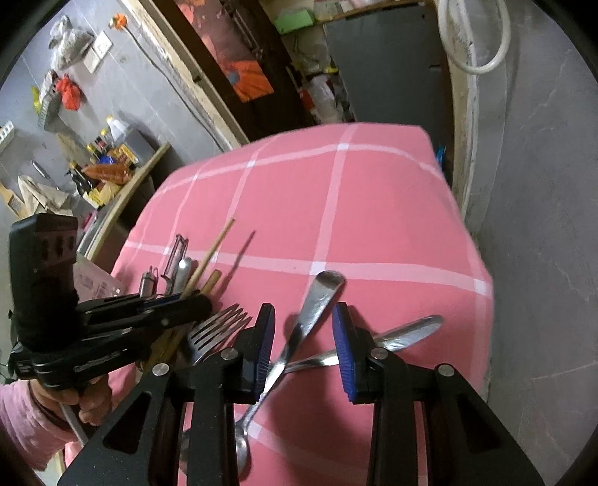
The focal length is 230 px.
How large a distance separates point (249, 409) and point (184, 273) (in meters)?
0.12

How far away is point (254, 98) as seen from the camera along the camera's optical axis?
1144 mm

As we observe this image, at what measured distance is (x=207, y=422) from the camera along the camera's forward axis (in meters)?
0.04

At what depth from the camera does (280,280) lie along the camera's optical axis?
0.427 ft

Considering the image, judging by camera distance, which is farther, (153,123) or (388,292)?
(153,123)

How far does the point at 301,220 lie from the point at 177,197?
20.7cm

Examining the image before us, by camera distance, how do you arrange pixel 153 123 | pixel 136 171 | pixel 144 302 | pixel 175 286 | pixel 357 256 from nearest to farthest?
pixel 357 256
pixel 144 302
pixel 175 286
pixel 153 123
pixel 136 171

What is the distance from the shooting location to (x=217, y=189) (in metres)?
0.22

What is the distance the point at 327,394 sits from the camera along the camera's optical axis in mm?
84

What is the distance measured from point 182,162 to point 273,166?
752 millimetres

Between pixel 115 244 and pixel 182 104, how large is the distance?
1.646 ft

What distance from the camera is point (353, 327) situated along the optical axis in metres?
0.09

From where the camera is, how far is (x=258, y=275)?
0.14m

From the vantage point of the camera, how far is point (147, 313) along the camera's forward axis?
0.12 meters

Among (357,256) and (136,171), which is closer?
(357,256)

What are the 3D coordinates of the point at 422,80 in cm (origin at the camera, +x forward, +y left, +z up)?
(61.9, -47.9, 67.7)

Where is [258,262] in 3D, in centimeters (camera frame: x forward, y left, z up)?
(14.5, 2.7, -0.7)
